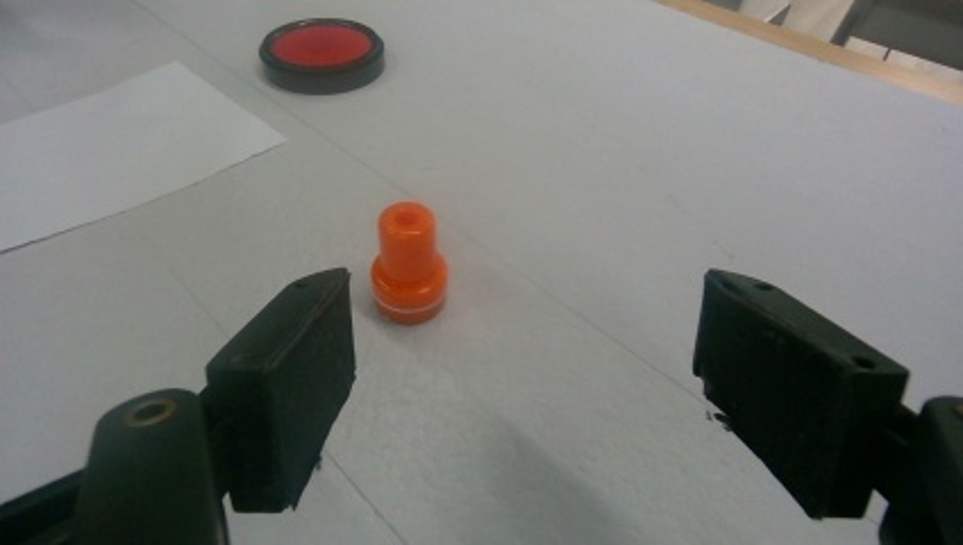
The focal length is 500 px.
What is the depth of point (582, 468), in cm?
14.1
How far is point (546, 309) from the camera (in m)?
0.178
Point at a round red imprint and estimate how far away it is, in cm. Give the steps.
Location: (310, 46)
Edge pixels: (271, 46), (371, 46)
Span in pixels = 371 − 271 = 100 px
Physical span ≈ 5.6 cm
Distance from the camera = focal length × physical span / span in pixels = 500 × 5.6 / 100 = 28.0 cm
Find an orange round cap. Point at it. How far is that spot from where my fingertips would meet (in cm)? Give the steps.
Where the fingertips would meet: pixel (519, 300), depth ≈ 11.2 cm
Orange round cap: pixel (409, 266), depth ≈ 15.6 cm
Ahead = object depth − fingertip depth = 15.6 − 11.2 = 4.4 cm
Right of the fingertips ≈ -3.1 cm
Down from the fingertips ≈ -0.8 cm
Straight-line distance = √(ahead² + right² + down²) = √(4.4² + (-3.1)² + (-0.8)²) = 5.4 cm
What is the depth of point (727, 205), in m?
0.224
